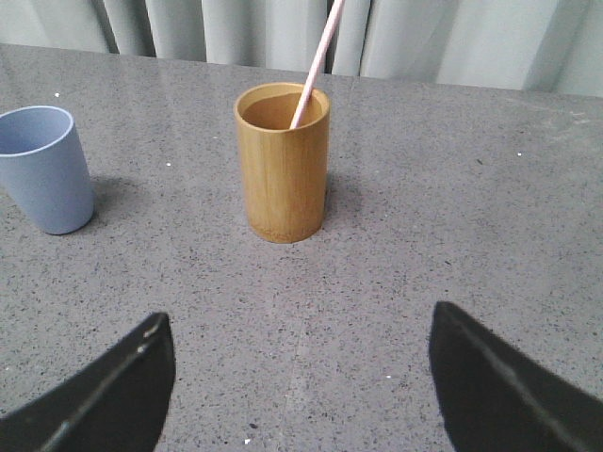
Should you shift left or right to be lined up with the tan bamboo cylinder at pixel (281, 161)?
I'd say left.

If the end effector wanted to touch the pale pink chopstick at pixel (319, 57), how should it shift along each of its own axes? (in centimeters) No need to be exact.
Move 1 cm right, 6 cm up and 32 cm forward.

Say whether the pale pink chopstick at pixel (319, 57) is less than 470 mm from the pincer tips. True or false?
true

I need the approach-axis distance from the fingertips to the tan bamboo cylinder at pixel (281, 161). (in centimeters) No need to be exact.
27 cm or so.

